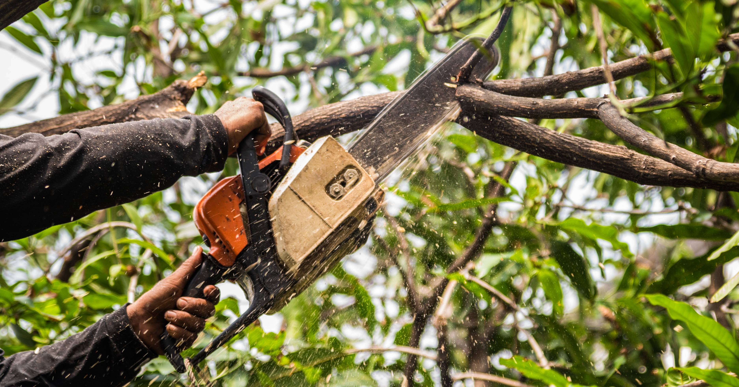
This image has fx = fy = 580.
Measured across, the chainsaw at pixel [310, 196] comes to 283 mm.
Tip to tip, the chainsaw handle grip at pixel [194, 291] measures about 176 mm.
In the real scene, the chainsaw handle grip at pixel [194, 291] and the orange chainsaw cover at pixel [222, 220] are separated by 133 mm, point to point.
